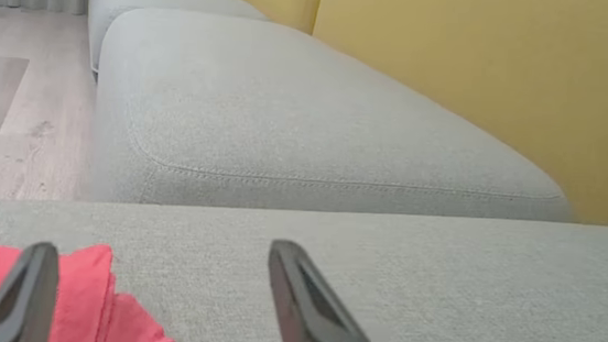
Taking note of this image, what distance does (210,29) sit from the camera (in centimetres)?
122.8

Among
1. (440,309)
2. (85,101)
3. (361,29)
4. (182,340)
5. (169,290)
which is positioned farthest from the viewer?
(85,101)

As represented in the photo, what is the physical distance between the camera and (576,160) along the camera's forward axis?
0.830 m

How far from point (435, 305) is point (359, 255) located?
0.054m

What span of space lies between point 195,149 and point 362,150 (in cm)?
19.6

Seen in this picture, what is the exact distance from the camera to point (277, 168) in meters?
0.585

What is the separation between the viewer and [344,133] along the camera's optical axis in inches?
26.66

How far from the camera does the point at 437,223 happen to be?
1.402 ft

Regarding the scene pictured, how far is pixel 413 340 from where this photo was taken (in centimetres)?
27.7

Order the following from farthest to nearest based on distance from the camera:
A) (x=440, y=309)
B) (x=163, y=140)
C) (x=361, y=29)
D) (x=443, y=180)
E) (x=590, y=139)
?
(x=361, y=29)
(x=590, y=139)
(x=443, y=180)
(x=163, y=140)
(x=440, y=309)

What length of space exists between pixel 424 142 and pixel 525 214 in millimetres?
139

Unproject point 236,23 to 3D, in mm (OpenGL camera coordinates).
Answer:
(-171, 370, -1382)

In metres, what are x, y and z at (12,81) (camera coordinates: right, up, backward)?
(-0.999, 0.324, -1.726)

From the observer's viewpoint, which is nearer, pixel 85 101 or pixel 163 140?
pixel 163 140

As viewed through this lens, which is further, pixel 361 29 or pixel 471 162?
pixel 361 29

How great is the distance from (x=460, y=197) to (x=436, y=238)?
0.885 feet

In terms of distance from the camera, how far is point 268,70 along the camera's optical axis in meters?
0.890

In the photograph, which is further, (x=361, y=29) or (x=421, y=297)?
(x=361, y=29)

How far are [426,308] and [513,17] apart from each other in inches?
30.53

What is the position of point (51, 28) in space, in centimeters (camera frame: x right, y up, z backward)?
(-131.6, 77.6, -268.7)

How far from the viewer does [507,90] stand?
95.8cm

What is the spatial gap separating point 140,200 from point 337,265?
0.938 feet

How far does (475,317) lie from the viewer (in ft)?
1.023
